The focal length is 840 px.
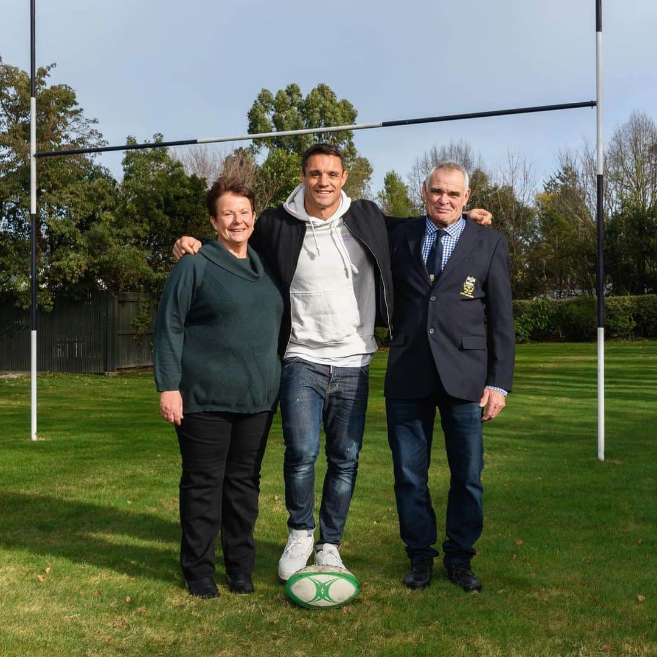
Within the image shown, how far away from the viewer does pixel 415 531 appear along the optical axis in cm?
414

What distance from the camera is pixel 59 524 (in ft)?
17.6

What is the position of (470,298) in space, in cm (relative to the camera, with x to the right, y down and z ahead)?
(68, -15, 402)

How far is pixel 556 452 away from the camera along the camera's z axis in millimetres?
8211

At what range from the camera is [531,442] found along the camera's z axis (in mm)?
8891

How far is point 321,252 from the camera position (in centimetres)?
404

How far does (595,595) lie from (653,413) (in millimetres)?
7804

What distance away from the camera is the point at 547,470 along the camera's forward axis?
23.8 ft

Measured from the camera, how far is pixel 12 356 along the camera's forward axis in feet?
71.1

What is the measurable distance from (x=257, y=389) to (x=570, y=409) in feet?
28.9

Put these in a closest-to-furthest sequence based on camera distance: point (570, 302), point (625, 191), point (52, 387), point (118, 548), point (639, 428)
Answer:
point (118, 548), point (639, 428), point (52, 387), point (570, 302), point (625, 191)

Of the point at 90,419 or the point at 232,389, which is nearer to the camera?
the point at 232,389

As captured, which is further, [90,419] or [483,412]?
[90,419]

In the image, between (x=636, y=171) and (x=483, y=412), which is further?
(x=636, y=171)

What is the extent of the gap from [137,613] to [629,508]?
363 cm

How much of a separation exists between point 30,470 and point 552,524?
4462mm

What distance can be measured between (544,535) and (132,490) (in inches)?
122

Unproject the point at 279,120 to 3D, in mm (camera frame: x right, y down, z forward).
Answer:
(-2745, -11678, 46812)

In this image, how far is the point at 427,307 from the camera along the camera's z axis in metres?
4.02

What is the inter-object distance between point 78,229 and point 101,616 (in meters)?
18.3

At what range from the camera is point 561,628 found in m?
3.52

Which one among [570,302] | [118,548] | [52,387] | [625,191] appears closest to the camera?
[118,548]

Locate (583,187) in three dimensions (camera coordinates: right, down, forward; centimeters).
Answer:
(1303, -719, 4266)
